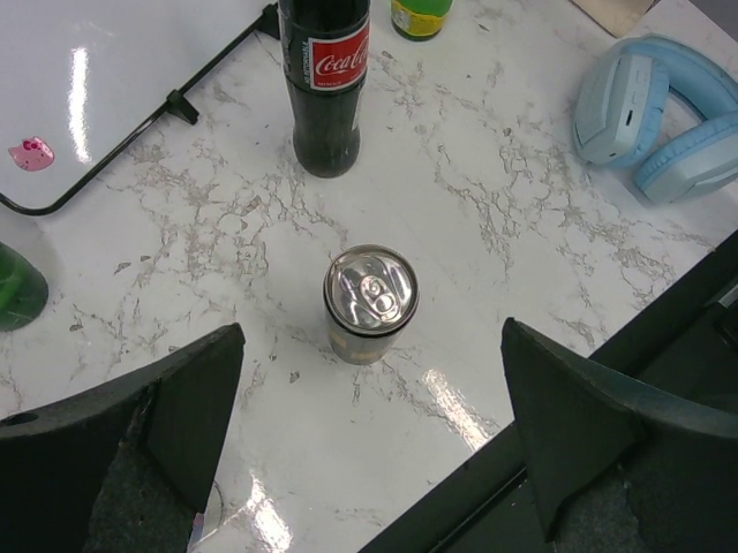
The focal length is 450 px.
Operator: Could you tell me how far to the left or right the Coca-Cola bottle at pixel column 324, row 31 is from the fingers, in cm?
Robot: 3.1 centimeters left
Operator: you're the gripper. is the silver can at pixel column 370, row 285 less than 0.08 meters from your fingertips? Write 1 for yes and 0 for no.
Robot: 0
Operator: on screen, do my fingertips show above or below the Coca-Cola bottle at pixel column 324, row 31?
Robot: below
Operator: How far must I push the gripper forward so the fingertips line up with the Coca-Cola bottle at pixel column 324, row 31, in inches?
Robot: about 8.9 inches
